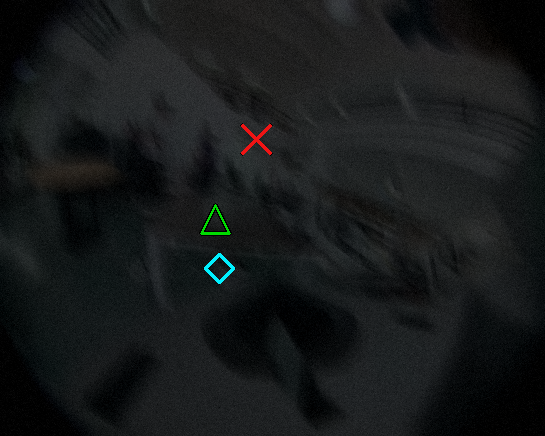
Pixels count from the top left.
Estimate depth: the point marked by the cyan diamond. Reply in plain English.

Seen from the camera, the point marked by the cyan diamond lies at a depth of 1.14 m.

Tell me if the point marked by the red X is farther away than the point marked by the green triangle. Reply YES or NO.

YES

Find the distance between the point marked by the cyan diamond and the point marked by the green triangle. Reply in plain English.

The distance of the point marked by the cyan diamond from the point marked by the green triangle is about 0.65 m.

